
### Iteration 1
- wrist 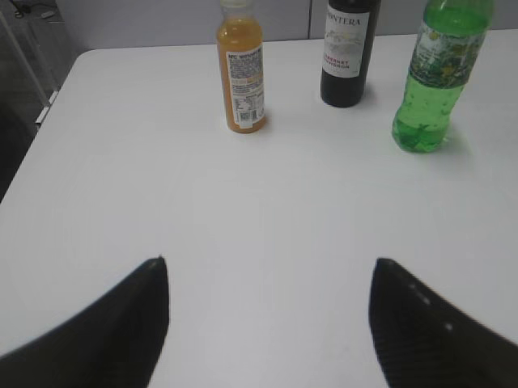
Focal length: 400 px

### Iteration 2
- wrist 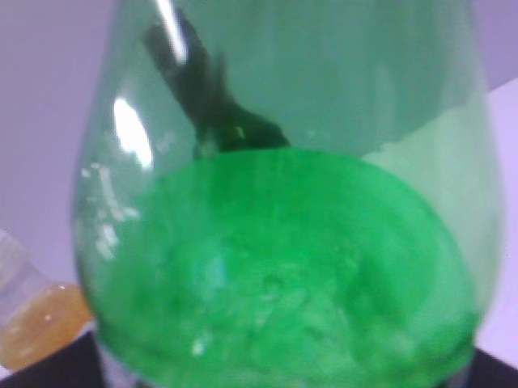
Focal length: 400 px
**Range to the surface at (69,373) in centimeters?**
6.4 cm

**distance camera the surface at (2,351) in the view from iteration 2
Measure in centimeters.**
22.3 cm

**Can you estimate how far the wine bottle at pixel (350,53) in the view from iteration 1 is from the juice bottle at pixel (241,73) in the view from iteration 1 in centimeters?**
14.1 cm

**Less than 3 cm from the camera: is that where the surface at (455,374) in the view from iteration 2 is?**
no

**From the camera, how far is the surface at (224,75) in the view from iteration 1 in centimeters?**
47.6 cm

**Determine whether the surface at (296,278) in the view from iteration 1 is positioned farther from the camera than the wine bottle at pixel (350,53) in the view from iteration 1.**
no

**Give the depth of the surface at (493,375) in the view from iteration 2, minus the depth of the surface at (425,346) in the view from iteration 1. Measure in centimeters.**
-2.0 cm

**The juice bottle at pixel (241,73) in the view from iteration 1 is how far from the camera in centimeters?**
46.6 cm

